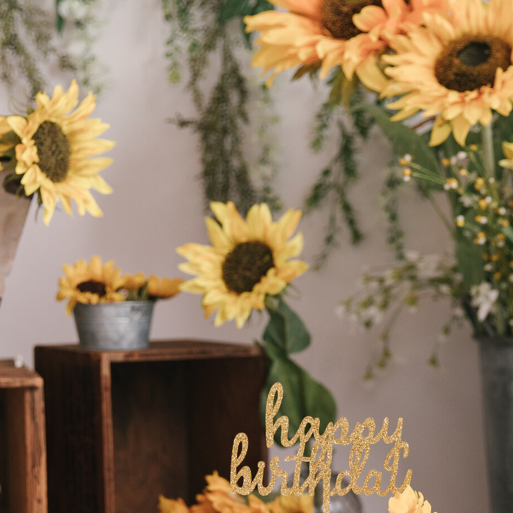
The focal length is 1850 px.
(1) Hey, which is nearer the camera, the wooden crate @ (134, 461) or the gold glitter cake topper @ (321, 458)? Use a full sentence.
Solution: Between the wooden crate @ (134, 461) and the gold glitter cake topper @ (321, 458), the lens is nearest to the gold glitter cake topper.
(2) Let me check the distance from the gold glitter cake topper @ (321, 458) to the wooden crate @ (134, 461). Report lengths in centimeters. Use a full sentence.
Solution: Measured in 3D, the distance from the gold glitter cake topper @ (321, 458) to the wooden crate @ (134, 461) is 77.8 centimeters.
